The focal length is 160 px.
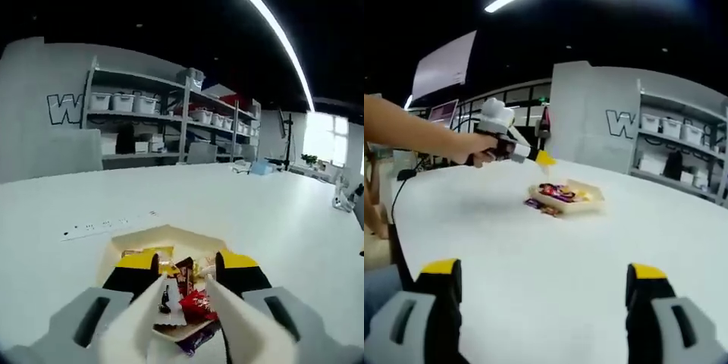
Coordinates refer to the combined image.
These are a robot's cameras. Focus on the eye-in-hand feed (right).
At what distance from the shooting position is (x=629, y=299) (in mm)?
68

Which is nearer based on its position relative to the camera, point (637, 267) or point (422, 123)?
point (637, 267)

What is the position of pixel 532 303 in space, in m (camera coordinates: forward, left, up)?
(0.131, 0.013, -0.126)

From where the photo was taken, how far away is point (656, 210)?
433 mm

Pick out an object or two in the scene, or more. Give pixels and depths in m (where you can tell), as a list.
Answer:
- tray (592, 201)
- bare counter (542, 242): 0.241 m

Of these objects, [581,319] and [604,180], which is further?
[604,180]

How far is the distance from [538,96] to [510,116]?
12.213 feet

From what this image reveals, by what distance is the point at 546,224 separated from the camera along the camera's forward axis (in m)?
0.297

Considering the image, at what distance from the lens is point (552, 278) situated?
17.1 cm

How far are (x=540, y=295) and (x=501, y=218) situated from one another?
18.5cm

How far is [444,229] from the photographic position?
8.97 inches

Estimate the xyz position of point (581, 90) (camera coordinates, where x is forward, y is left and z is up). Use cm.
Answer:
(232.5, -59.7, 154.3)

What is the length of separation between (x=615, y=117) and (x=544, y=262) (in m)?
2.703

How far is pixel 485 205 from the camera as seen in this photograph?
34.6cm

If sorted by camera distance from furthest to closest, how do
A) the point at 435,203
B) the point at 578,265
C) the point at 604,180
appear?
the point at 604,180, the point at 435,203, the point at 578,265

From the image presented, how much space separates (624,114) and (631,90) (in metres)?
0.471

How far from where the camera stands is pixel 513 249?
0.215 metres

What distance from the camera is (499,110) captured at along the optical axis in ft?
0.933
